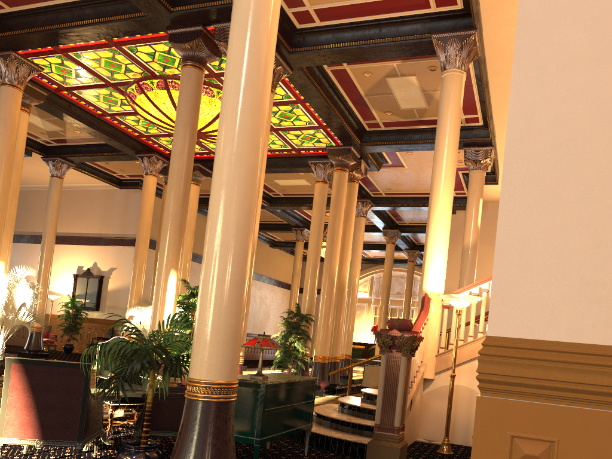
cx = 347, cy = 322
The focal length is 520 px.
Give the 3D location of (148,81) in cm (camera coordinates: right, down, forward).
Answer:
(-400, -477, 1030)

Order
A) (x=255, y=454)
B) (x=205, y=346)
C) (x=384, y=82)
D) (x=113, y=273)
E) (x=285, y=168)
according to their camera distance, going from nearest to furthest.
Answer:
(x=205, y=346), (x=255, y=454), (x=384, y=82), (x=285, y=168), (x=113, y=273)

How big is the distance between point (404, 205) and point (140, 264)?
8.31 m

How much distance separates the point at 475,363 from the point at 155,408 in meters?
4.36

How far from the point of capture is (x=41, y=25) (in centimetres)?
853

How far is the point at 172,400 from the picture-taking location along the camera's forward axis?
4992 millimetres

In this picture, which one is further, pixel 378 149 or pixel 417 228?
pixel 417 228

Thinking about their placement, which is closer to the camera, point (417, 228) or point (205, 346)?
point (205, 346)

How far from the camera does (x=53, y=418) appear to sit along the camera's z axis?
421 centimetres

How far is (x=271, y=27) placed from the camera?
12.6 feet

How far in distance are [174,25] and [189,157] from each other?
2.02 m

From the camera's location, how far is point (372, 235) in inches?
918

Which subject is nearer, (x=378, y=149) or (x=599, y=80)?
(x=599, y=80)

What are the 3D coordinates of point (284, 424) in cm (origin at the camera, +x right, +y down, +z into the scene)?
(-60, 100, 510)

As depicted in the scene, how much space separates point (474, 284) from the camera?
7.42 metres

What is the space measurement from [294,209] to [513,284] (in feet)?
57.9

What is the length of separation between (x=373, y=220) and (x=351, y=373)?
1042 centimetres

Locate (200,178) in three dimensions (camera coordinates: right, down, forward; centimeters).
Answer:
(-423, -410, 1481)

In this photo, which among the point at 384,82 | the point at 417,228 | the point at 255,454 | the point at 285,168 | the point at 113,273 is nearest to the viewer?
the point at 255,454

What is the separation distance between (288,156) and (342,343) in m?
5.94

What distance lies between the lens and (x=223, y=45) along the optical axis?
784 cm

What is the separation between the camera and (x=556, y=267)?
1.69 m

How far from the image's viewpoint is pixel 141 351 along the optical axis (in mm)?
3708
